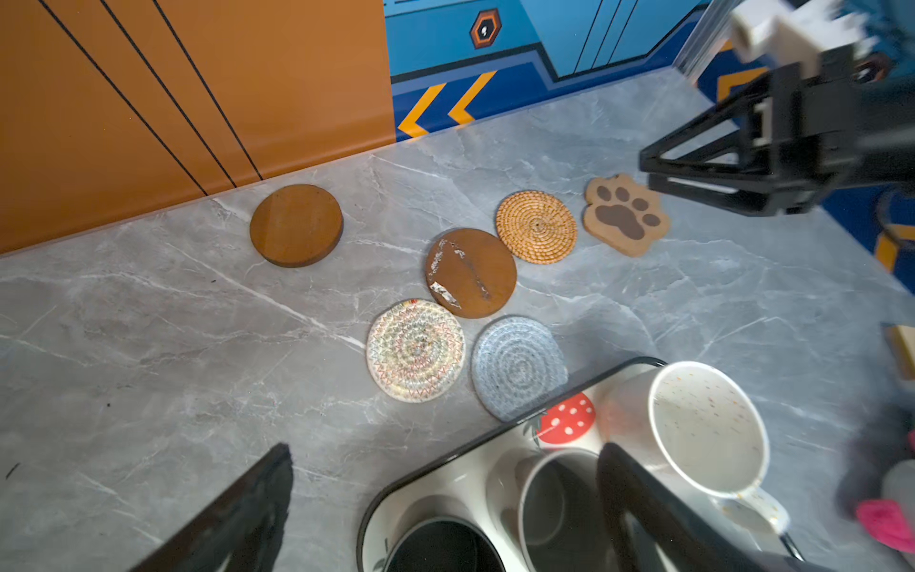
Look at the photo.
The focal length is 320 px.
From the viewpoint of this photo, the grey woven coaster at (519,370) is 34.5 centimetres away.
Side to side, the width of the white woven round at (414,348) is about 10.5 centimetres.
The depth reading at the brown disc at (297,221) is 39.6 centimetres.
